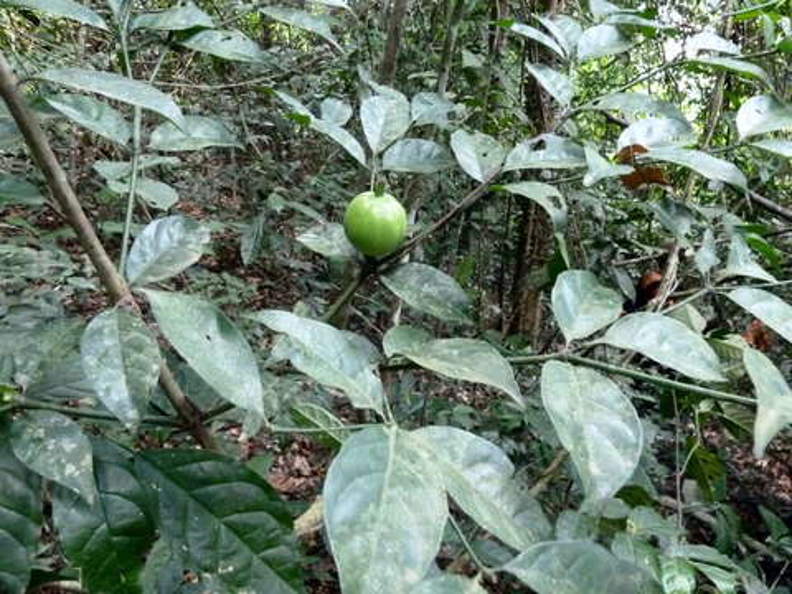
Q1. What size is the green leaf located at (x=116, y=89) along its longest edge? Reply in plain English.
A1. About 3.5 inches, I think.

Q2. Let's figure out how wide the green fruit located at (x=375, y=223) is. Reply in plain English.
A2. Close to 1.8 inches.

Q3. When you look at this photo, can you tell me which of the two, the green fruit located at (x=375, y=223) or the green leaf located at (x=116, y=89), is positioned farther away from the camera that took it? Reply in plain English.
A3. That's the green fruit.

